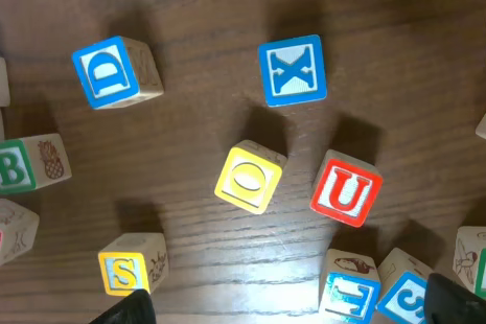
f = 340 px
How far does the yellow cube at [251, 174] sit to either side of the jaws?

Left 0.015 metres

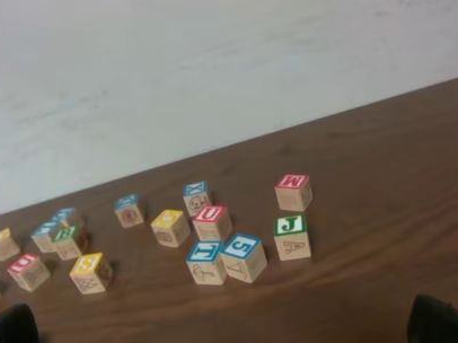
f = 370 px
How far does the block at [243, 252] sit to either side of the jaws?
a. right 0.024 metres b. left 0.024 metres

a. right 0.024 metres

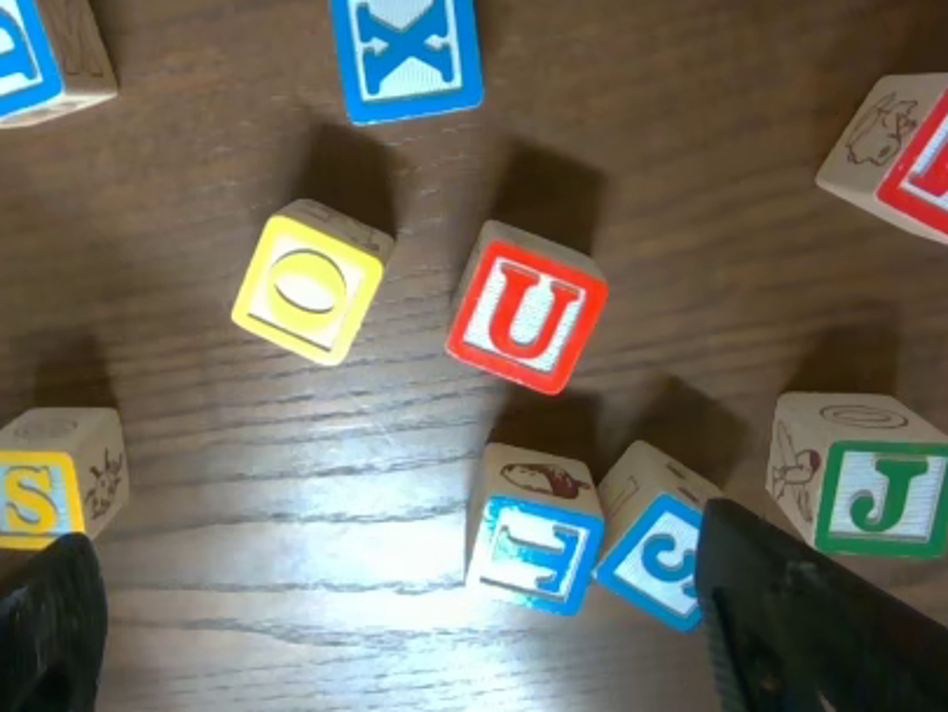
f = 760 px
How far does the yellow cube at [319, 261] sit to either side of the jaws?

Left 0.014 metres

